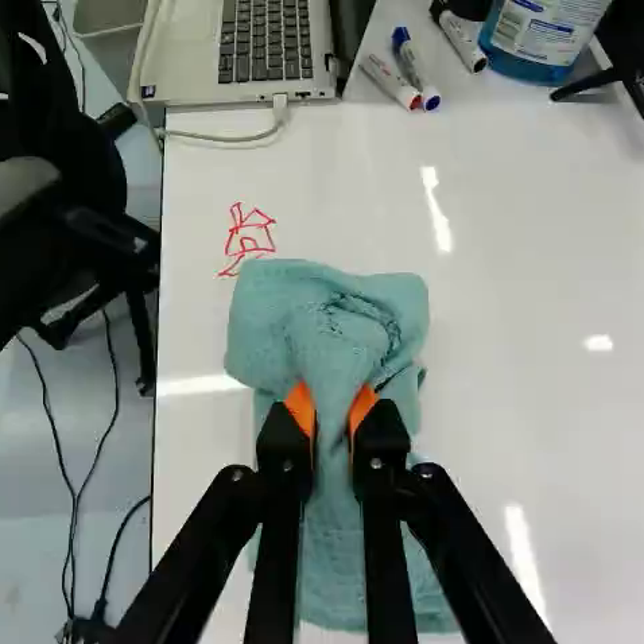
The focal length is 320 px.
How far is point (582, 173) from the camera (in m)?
0.322
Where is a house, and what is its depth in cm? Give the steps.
Position in the image: (249, 241)
Endpoints: (227, 238), (275, 247)
Apparent span = √((275 - 227)² + (247 - 238)²) = 49 px
Real span ≈ 4.4 cm
Distance from the camera = focal length · real span / apparent span = 320 · 4.4 / 49 = 28.7 cm
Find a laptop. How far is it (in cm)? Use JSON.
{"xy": [274, 47], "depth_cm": 35.2}
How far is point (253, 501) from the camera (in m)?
0.115
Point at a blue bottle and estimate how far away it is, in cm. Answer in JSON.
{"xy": [544, 34], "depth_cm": 31.4}
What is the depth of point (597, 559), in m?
0.220
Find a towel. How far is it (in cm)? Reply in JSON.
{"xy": [329, 324], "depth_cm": 16.3}
